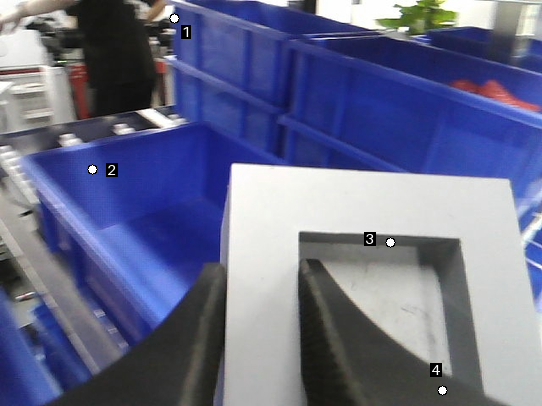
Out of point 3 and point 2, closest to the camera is point 3.
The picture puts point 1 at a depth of 112.5 centimeters.
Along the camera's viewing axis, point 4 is 6.1 centimeters out.
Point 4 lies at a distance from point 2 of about 70.3 centimeters.
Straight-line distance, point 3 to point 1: 112.8 centimeters.
